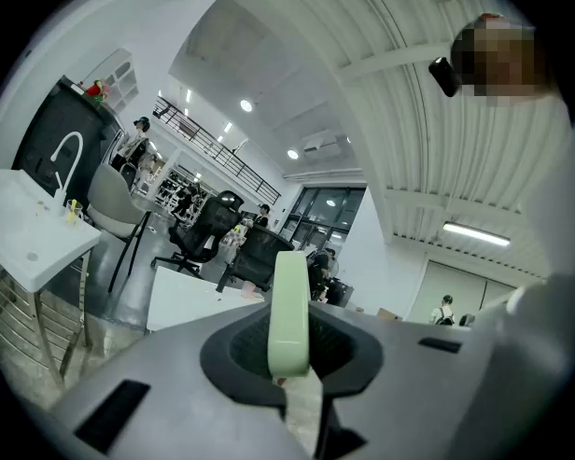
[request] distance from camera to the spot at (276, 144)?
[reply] 6.52 m
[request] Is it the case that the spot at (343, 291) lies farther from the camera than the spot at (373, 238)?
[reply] no
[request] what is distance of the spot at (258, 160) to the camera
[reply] 6.56 m
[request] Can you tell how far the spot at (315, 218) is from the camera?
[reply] 6.02 m
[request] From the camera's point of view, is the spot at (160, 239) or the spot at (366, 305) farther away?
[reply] the spot at (366, 305)
